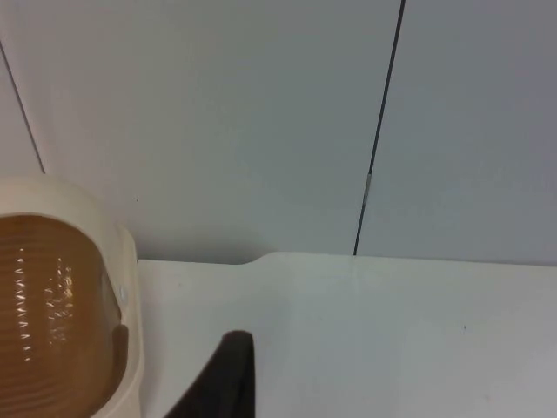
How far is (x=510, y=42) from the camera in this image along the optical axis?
0.515m

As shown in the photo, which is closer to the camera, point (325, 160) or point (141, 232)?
point (325, 160)

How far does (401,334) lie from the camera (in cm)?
66.5

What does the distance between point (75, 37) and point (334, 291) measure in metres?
0.434

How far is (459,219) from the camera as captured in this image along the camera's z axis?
27.61 inches

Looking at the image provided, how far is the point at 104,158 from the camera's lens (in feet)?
2.145

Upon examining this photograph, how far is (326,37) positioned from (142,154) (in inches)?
10.46

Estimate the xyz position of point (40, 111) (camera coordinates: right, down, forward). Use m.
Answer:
(-0.267, -0.128, 0.604)

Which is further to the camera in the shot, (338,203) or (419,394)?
(338,203)

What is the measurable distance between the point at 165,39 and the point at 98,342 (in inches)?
11.74

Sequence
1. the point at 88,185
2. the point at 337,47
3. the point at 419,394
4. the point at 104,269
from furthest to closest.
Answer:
1. the point at 88,185
2. the point at 419,394
3. the point at 337,47
4. the point at 104,269

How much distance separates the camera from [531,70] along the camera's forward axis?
53.6 cm

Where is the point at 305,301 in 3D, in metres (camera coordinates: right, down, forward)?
(0.037, 0.103, 0.703)

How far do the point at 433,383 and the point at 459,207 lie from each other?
0.735 feet

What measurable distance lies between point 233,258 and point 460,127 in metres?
0.367

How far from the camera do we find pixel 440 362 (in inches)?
24.96

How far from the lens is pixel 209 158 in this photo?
0.644m

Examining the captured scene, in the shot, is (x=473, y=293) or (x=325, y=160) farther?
(x=473, y=293)

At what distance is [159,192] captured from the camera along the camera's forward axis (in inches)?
27.33

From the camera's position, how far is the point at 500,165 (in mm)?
631

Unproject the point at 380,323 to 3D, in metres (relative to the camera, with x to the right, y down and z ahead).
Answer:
(0.132, 0.127, 0.677)

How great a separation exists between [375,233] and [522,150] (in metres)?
0.212

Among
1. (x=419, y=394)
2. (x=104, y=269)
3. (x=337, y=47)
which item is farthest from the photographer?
(x=419, y=394)
